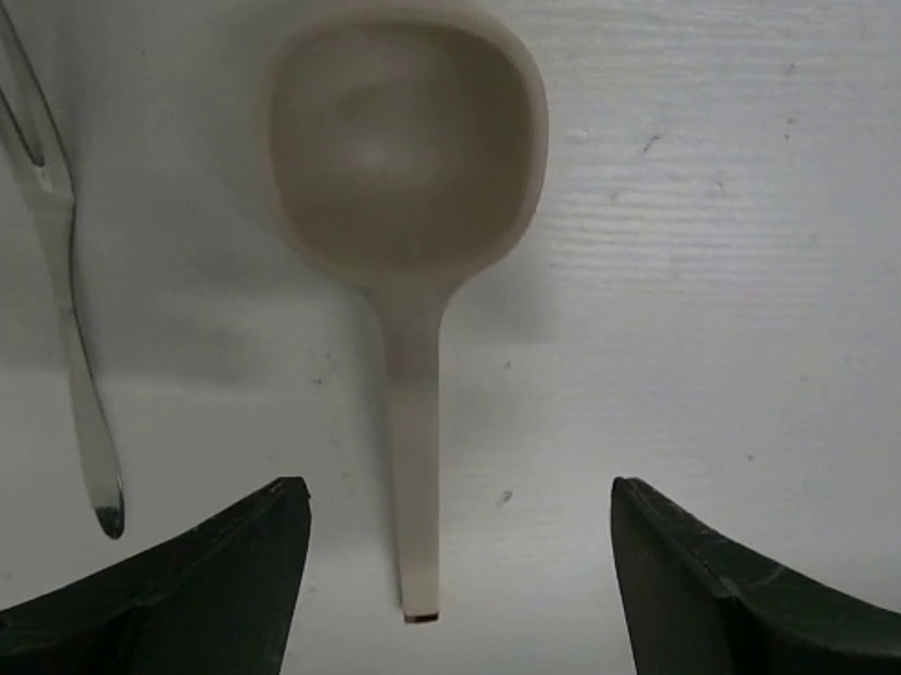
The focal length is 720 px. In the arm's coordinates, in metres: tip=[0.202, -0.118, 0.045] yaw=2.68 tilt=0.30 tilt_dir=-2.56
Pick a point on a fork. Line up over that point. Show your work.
Fork: at (26, 129)
Where the gripper would land: (438, 404)
Gap right in the picture: about -0.069 m
Gap up in the picture: about 0.069 m
Picture right, in the arm's axes = (cos(yaw), sin(yaw)) = (cos(2.68), sin(2.68)) = (-0.895, 0.445)
Picture up, in the arm's axes = (-sin(yaw), cos(yaw)) = (-0.445, -0.895)
Move = gap right * picture right + gap up * picture up = -0.069 * (-0.895, 0.445) + 0.069 * (-0.445, -0.895) = (0.031, -0.092) m
Target = tip + move = (0.202, -0.118) + (0.031, -0.092) = (0.233, -0.210) m
Length of the move = sqrt(0.031^2 + (-0.092)^2) = 0.097 m
Lined up to begin with (within 0.02 m)? 0.097 >= 0.02, so no
